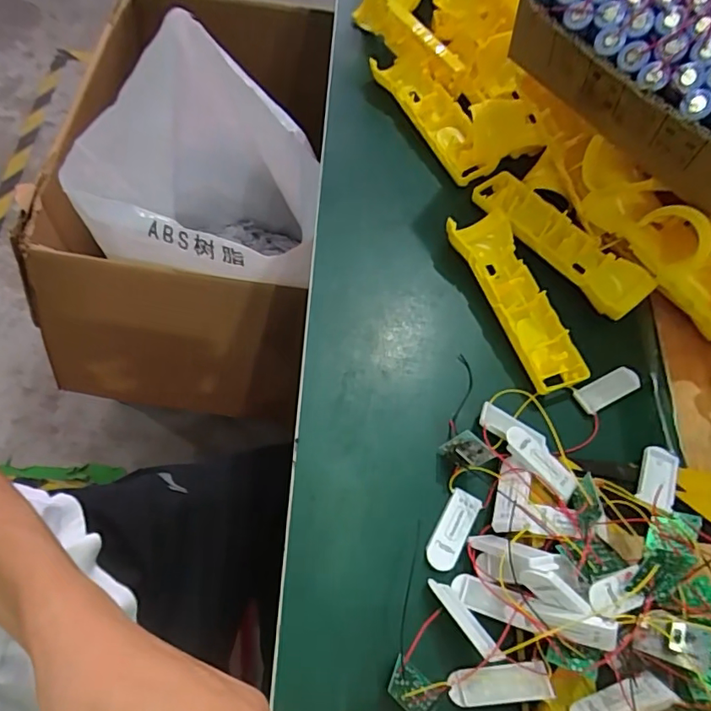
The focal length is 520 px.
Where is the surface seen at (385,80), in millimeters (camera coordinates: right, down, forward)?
(25, -271, 557)

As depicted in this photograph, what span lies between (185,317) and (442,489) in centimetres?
47.5

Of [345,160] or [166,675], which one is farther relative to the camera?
[345,160]

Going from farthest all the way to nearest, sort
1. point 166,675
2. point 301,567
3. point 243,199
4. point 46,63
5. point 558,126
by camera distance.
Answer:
point 46,63
point 243,199
point 558,126
point 301,567
point 166,675

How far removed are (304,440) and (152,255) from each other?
445mm

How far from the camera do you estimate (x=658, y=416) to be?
0.431m

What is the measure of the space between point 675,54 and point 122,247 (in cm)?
61.5

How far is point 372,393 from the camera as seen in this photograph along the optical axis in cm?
40.4

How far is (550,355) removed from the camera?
1.404ft

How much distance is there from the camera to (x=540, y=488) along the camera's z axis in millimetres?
366

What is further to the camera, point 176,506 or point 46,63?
point 46,63

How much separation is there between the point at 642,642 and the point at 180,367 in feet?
2.125

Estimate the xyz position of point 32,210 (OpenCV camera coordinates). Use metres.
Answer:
(-0.458, -0.205, 0.699)

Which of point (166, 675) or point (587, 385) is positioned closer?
point (166, 675)

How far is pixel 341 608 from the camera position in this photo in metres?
0.324

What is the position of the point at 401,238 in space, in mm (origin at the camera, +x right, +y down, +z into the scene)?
(37, -100, 477)

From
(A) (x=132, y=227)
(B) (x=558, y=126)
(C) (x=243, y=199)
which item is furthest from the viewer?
(C) (x=243, y=199)

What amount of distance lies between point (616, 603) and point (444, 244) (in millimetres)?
301

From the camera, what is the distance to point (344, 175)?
0.499 metres

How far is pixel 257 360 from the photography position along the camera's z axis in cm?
75.7

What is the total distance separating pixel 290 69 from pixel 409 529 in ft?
3.442

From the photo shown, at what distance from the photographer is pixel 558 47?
413 mm

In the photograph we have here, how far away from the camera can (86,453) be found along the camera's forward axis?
104.5cm
